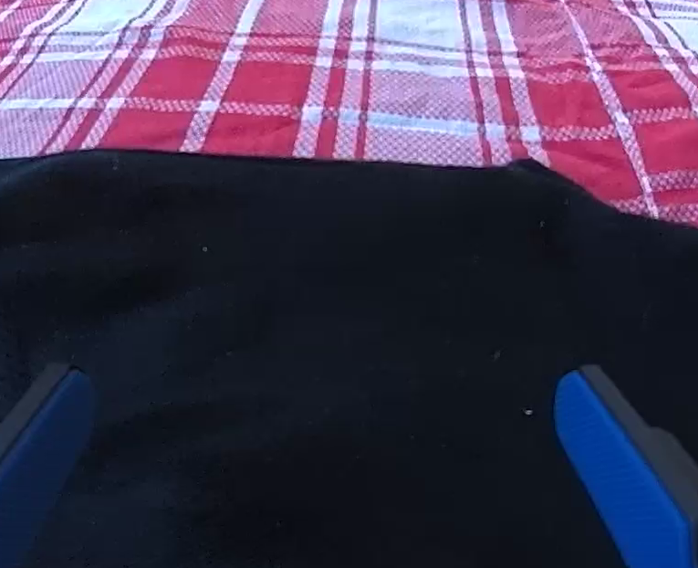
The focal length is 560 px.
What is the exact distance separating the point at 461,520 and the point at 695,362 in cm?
7.2

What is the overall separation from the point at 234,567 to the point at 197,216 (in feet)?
0.294

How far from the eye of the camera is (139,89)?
0.217 metres

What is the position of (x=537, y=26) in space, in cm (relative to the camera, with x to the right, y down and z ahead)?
(9.7, -12.6, 24.8)

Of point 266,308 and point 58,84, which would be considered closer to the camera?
point 266,308

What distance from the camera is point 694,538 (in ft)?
0.199

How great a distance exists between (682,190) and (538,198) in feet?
0.244

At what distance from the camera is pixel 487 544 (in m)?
0.113

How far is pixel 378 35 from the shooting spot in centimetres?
24.2

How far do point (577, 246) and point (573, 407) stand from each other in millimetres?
56

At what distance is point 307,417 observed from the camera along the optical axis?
127 millimetres

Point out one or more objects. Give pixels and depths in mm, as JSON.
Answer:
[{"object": "pants", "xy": [338, 318], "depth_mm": 137}]

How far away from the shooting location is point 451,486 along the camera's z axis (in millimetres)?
120

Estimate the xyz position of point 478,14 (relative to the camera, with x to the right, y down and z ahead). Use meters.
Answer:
(0.068, -0.135, 0.256)

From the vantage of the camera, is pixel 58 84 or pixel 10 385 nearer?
pixel 10 385

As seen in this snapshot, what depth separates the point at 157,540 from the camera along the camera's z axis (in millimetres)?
112

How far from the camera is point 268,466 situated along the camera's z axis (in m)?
0.121

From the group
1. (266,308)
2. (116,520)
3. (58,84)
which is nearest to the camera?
(116,520)
